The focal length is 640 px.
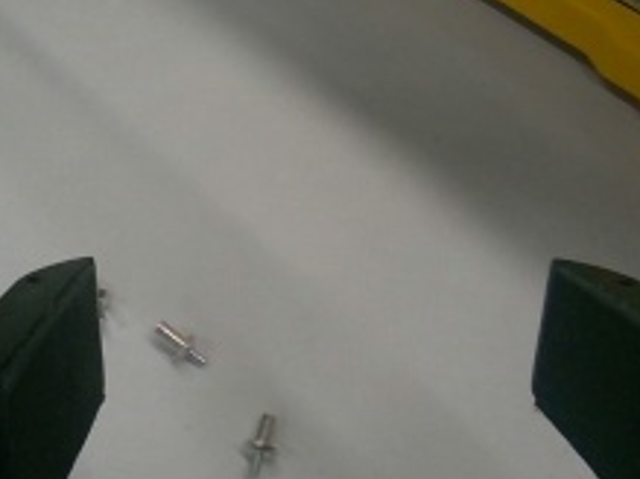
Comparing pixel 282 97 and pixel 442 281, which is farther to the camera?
pixel 282 97

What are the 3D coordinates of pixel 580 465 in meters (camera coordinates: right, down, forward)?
(0.068, 0.060, 0.172)

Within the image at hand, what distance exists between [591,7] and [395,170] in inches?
3.32

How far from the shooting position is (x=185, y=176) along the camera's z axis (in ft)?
0.704

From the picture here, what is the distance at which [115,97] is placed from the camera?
231 millimetres

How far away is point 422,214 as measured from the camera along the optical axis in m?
0.210

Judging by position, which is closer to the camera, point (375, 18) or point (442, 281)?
point (442, 281)

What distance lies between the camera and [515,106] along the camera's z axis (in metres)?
0.234

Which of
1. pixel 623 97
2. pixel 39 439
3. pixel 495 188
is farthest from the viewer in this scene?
pixel 623 97

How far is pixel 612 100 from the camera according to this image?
0.237 metres

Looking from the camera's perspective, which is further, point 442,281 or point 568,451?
point 442,281

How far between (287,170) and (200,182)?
30 mm

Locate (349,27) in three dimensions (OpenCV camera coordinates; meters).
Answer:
(0.011, -0.082, 0.252)

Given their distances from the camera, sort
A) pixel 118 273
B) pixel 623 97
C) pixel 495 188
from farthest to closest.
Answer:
pixel 623 97
pixel 495 188
pixel 118 273

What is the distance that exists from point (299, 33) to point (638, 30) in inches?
4.54

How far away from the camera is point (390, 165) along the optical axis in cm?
22.0

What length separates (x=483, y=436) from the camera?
0.175 m

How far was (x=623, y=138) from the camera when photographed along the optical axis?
228 mm

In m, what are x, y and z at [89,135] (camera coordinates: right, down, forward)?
(-0.083, -0.037, 0.222)

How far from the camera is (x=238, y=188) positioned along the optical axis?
0.213 m

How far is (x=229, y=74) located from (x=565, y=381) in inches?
7.07

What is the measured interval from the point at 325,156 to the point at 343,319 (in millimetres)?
61

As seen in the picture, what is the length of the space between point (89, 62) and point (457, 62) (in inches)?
5.47
